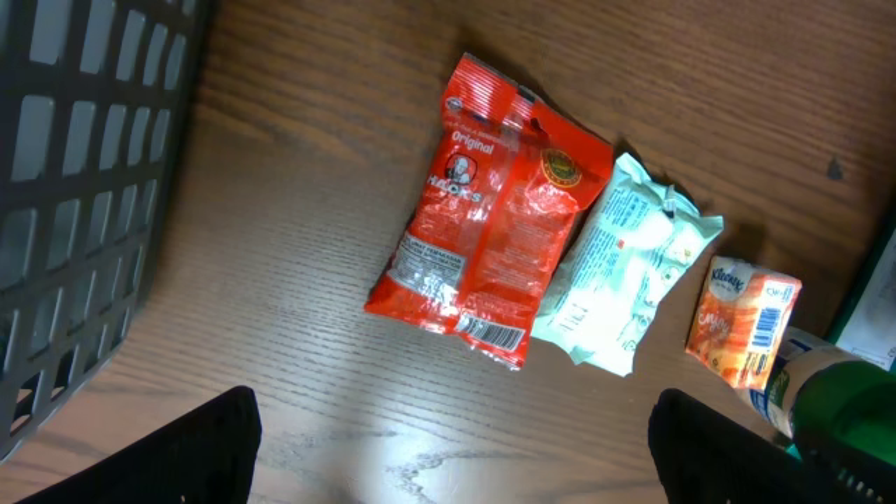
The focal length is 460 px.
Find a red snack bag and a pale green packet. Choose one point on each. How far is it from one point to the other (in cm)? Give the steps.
Red snack bag: at (521, 168), depth ~ 26.0 cm
Pale green packet: at (641, 242), depth ~ 28.4 cm
Difference across the image ~ 9.0 cm
Depth difference = 28.4 - 26.0 = 2.4 cm
Total distance = sqrt(difference across the image**2 + depth difference**2) = sqrt(9.0**2 + 2.4**2) = 9.3 cm
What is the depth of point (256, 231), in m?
0.291
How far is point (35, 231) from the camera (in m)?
0.150
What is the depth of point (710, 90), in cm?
29.2
